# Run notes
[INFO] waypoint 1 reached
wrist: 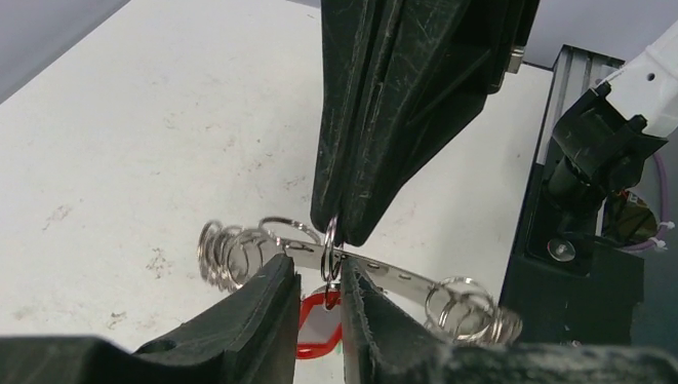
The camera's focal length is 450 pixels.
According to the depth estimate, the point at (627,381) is 31 millimetres from the camera.
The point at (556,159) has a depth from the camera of 571 millimetres.
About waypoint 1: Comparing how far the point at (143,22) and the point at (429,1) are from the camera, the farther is the point at (143,22).
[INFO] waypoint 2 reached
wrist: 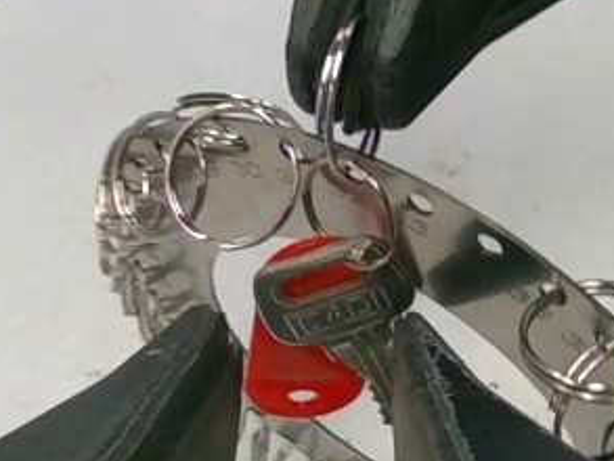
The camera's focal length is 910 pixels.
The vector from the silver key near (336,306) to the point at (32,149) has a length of 625 millimetres.
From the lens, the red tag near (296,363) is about 142 millimetres away.
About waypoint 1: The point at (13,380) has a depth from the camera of 31 millimetres.
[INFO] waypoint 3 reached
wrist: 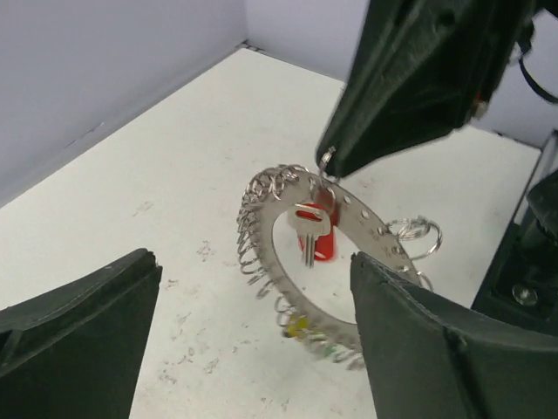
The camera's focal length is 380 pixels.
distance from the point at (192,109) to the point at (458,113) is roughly 677 millimetres
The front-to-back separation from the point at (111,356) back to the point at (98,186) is 557 millimetres.
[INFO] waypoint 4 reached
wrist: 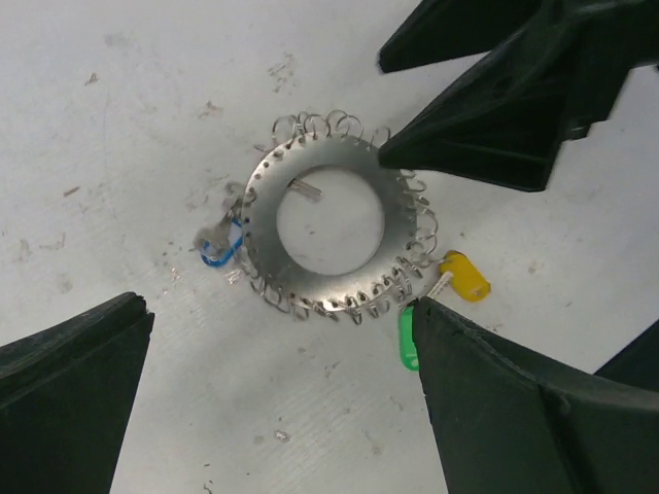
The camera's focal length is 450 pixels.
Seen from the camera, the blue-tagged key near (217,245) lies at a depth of 335 millimetres.
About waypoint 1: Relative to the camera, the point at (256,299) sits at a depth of 99 millimetres.
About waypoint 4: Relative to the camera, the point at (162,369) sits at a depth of 311 millimetres.
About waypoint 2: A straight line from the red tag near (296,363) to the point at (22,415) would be 465 millimetres long.
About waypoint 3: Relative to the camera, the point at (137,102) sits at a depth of 813 millimetres.
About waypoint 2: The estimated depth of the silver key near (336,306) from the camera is 138 millimetres.
